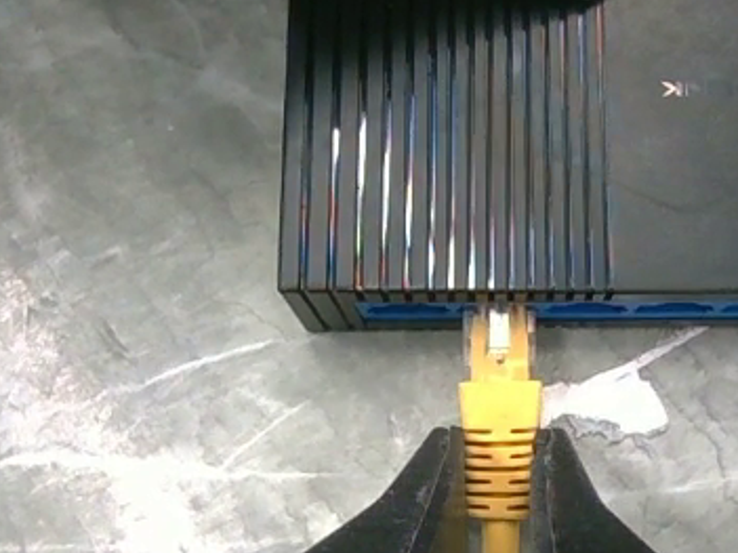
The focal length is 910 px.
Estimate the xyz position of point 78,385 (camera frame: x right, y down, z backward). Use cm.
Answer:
(-4.9, 1.9, -17.0)

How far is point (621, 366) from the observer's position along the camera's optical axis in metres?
0.158

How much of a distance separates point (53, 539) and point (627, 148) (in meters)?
0.116

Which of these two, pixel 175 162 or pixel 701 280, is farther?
pixel 175 162

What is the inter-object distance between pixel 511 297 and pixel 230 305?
0.054 meters

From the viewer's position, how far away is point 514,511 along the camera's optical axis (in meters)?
0.139

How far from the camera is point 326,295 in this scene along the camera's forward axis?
0.476 feet

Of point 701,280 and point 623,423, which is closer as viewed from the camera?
point 701,280

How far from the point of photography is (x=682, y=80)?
0.466ft

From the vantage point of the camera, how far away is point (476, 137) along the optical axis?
14.4cm

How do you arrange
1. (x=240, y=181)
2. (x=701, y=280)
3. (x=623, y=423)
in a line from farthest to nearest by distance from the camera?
(x=240, y=181), (x=623, y=423), (x=701, y=280)

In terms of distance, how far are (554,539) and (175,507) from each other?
89 millimetres

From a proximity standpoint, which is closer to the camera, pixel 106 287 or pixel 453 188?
pixel 453 188

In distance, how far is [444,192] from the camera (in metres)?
0.143

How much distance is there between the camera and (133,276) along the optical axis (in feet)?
0.569

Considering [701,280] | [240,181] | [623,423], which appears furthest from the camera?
[240,181]

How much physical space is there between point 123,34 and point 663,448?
0.416 feet

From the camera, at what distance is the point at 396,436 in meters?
0.160

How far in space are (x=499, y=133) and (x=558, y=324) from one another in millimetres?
37

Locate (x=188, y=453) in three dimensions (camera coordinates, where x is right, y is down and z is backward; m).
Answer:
(-0.030, 0.031, -0.164)

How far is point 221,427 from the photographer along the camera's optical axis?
0.540 feet

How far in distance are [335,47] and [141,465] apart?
7.8cm

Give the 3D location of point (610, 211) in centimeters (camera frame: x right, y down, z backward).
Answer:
(3.8, -1.0, -13.8)
